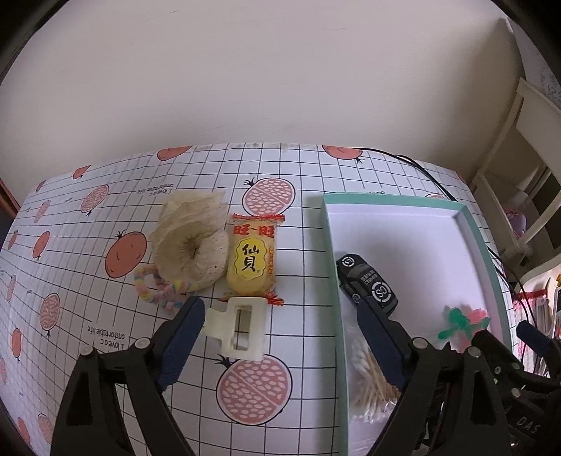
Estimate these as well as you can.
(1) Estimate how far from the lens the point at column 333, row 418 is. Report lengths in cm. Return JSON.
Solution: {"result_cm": 13}
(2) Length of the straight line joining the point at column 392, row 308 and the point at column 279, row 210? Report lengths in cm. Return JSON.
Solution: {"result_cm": 16}
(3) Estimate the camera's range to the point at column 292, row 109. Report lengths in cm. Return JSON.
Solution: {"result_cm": 31}
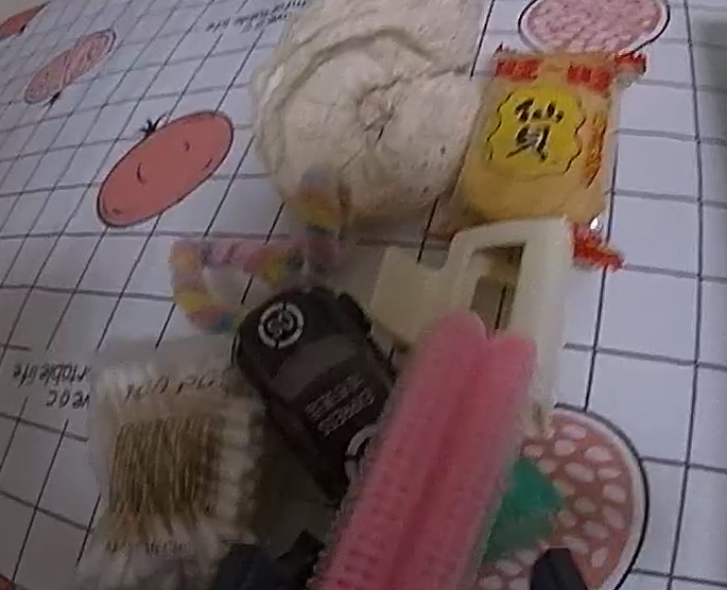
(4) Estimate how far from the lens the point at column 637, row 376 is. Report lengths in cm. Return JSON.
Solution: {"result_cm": 18}
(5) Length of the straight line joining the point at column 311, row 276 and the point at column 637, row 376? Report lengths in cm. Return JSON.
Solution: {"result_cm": 11}
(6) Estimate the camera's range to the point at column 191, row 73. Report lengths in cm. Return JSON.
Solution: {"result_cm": 32}
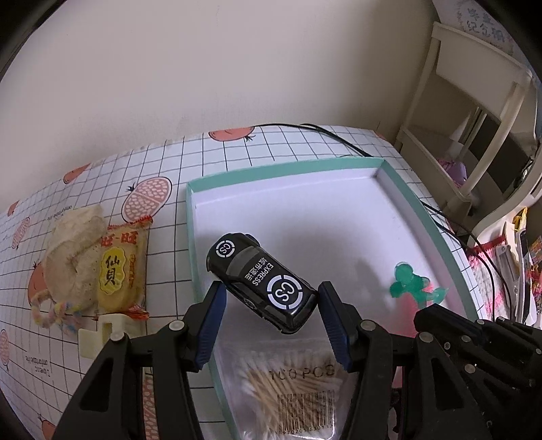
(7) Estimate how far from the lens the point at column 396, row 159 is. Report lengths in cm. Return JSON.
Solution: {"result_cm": 28}
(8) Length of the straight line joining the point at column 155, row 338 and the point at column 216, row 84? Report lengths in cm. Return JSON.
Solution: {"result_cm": 33}
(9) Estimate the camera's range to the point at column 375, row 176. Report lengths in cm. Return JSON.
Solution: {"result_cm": 24}
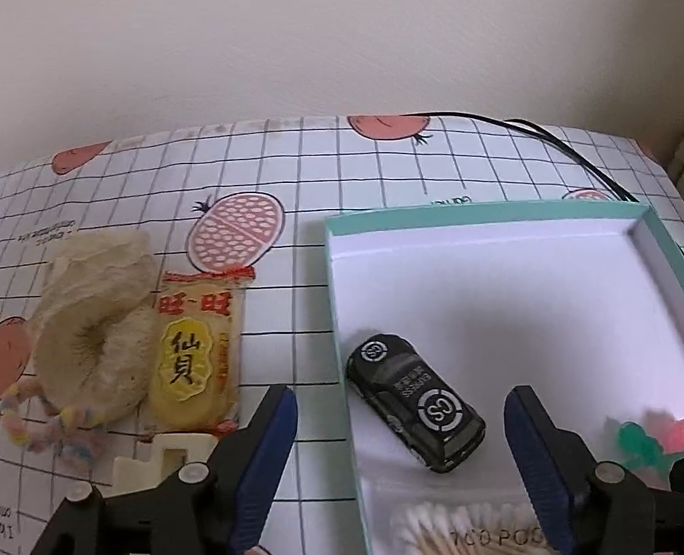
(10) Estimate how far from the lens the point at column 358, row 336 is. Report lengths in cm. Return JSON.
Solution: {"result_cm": 21}
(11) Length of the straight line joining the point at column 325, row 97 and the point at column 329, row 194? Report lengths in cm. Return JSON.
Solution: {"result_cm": 14}
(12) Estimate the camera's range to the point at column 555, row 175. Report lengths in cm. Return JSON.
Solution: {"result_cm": 29}
